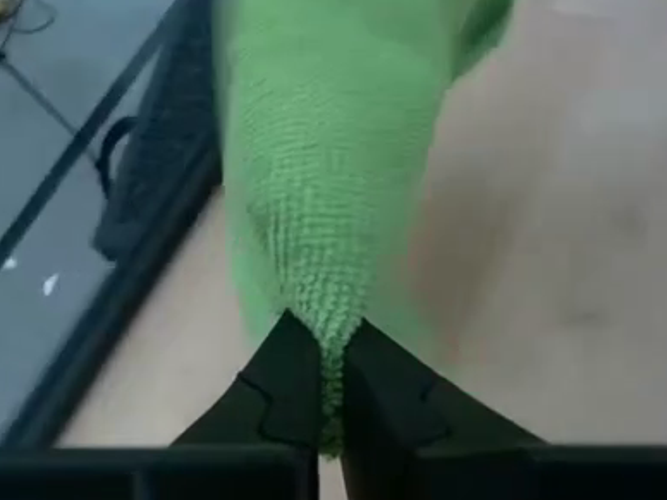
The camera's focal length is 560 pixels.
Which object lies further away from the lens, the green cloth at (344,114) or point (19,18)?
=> point (19,18)
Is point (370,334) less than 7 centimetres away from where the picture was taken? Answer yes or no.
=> no
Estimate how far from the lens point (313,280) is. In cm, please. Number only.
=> 10.1
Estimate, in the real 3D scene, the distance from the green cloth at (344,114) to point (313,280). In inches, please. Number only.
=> 1.5
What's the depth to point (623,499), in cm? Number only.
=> 3.9
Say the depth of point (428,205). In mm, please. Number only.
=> 292
